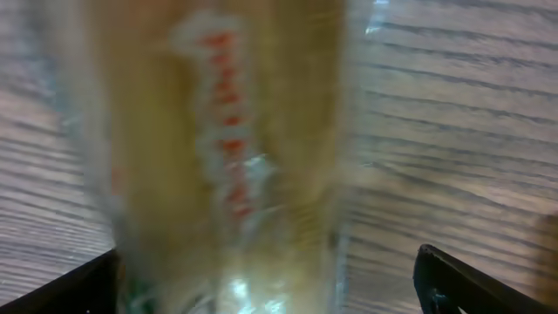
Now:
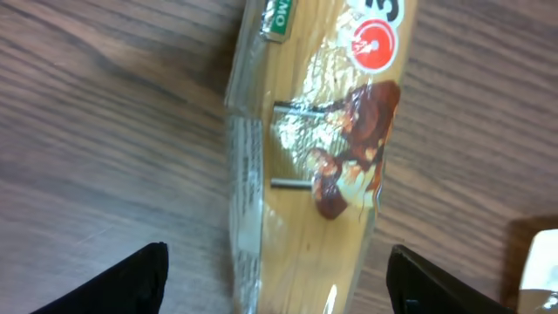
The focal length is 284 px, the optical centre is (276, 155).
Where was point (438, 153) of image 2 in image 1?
[389, 129]
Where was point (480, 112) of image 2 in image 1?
[460, 51]
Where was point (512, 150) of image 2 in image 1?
[534, 106]
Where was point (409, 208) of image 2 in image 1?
[353, 213]
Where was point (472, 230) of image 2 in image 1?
[469, 235]
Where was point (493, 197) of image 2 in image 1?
[504, 184]
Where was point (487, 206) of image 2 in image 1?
[493, 198]
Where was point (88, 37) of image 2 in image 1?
out of view
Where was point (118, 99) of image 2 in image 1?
out of view
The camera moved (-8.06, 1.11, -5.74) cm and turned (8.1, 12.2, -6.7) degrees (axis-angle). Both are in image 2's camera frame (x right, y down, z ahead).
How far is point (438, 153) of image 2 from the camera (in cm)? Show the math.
Same point in image 1: (389, 129)
Lens distortion: small
Without the rotation = (389, 129) rotated by (-8.1, -12.2, 6.7) degrees = (323, 179)
Shift in x = 323 − 438 = -115 px
Pixels from centre = 323 − 276 = 47 px
Depth = (focal length × move right − pixels from centre × move ahead) ÷ shift = (284 × (-8.06) − 47 × (-5.74)) ÷ (-115) = (-2289.04 − (-269.78)) ÷ (-115) = -2019.26 ÷ (-115) = 17.6 cm
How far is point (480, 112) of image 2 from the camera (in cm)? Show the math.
Same point in image 1: (460, 51)
Lens distortion: small
Without the rotation = (460, 51) rotated by (-8.1, -12.2, 6.7) degrees = (386, 118)
Shift in x = 386 − 480 = -94 px
Pixels from centre = 386 − 276 = 110 px
Depth = (focal length × move right − pixels from centre × move ahead) ÷ shift = (284 × (-8.06) − 110 × (-5.74)) ÷ (-94) = (-2289.04 − (-631.4)) ÷ (-94) = -1657.64 ÷ (-94) = 17.6 cm
